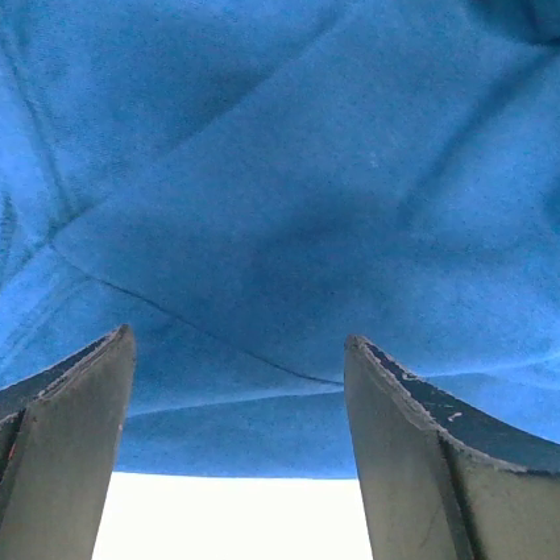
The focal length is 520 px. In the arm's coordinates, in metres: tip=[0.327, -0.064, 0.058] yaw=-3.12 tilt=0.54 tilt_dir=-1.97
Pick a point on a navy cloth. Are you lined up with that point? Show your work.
Navy cloth: pixel (254, 165)
Where the gripper would land: (218, 298)
Gap right in the picture ≈ 0.013 m
Gap up in the picture ≈ 0.046 m
Picture right, in the arm's axes = (cos(yaw), sin(yaw)) = (cos(-3.12), sin(-3.12)) = (-1.000, -0.022)
Picture up, in the arm's axes = (-sin(yaw), cos(yaw)) = (0.022, -1.000)
Move = gap right × picture right + gap up × picture up = 0.013 × (-1.000, -0.022) + 0.046 × (0.022, -1.000) = (-0.012, -0.046) m
Target = tip + move = (0.327, -0.064) + (-0.012, -0.046) = (0.315, -0.110) m
Distance to move = √((-0.012)² + (-0.046)²) = 0.048 m
Lined up (within 0.02 m)? 0.048 ≥ 0.02, so no
